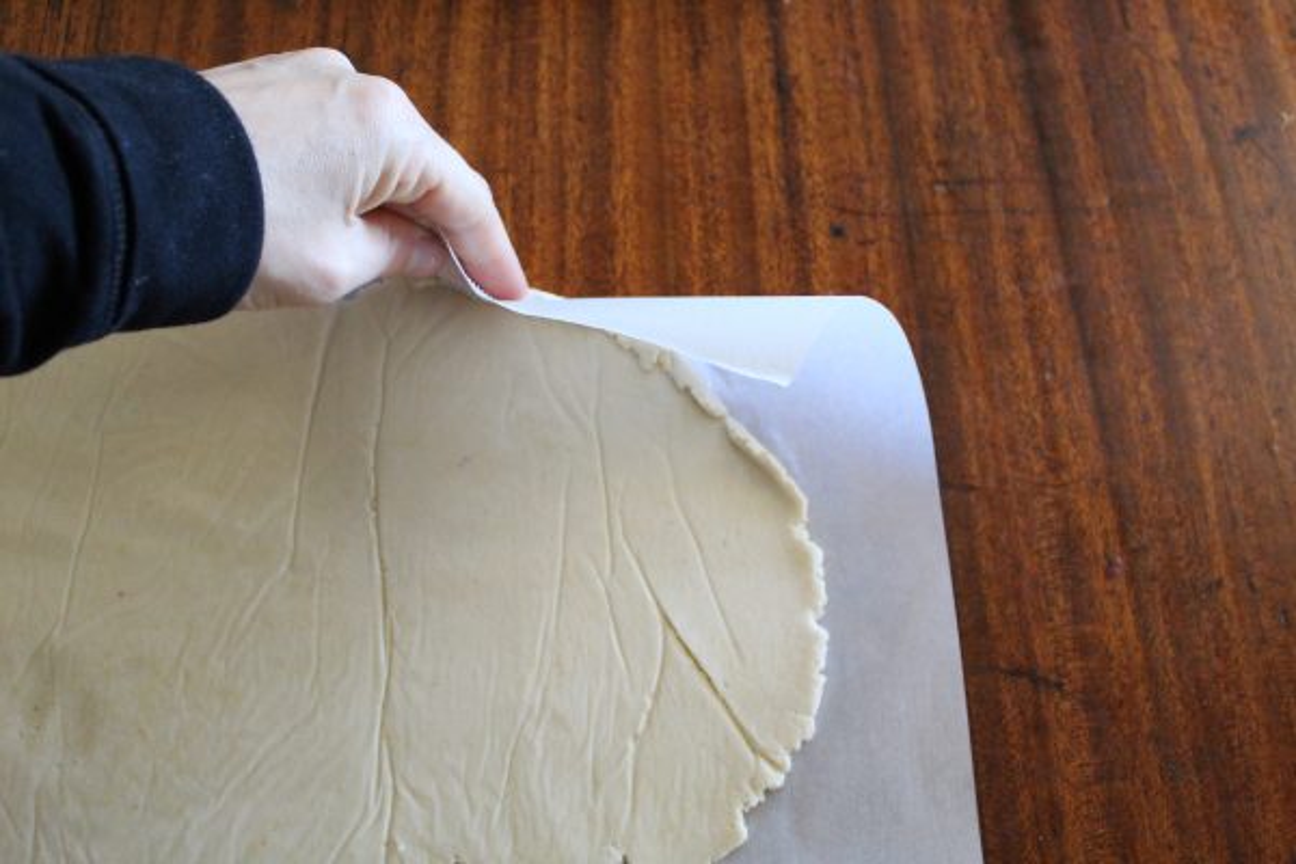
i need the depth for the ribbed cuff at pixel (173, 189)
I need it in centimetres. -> That's 62.2 centimetres.
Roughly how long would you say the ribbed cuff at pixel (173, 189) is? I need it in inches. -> Looks like 3.7 inches.
